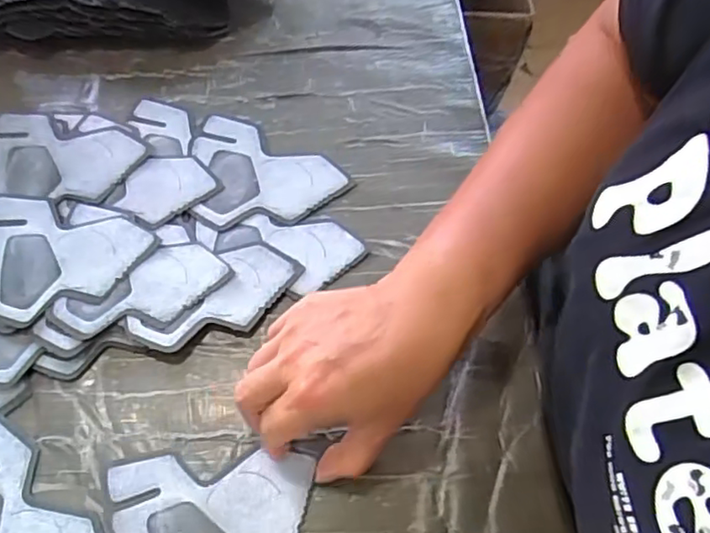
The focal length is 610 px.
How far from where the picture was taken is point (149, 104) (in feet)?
1.610

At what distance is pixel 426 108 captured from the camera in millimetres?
515

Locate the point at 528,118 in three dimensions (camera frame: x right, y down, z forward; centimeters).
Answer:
(9.4, -8.2, 36.3)

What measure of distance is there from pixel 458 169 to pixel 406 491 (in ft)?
0.802

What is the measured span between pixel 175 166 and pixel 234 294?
120mm

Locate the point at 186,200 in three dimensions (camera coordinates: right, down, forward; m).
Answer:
(-0.126, -0.049, 0.443)

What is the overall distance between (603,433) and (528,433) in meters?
0.114

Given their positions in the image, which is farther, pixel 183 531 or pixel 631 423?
pixel 183 531

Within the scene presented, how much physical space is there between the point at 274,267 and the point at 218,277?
4.0 centimetres

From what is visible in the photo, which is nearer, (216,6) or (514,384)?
(514,384)

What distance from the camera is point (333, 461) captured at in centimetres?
33.8

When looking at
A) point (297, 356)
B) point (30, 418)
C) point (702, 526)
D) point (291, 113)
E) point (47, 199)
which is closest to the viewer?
point (702, 526)

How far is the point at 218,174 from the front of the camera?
0.458m

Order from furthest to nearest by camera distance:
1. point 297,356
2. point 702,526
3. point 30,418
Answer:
point 30,418
point 297,356
point 702,526

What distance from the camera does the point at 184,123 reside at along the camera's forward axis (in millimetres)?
485

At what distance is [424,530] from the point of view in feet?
1.143

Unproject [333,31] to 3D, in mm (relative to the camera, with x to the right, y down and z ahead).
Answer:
(-22, -206, 552)

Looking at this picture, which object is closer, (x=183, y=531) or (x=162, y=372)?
(x=183, y=531)

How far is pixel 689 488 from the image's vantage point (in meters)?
0.230

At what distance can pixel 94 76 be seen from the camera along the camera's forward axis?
1.653ft

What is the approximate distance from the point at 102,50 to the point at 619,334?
462 mm

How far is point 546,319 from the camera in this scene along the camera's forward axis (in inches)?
16.08

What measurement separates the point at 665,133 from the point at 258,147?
0.294 m
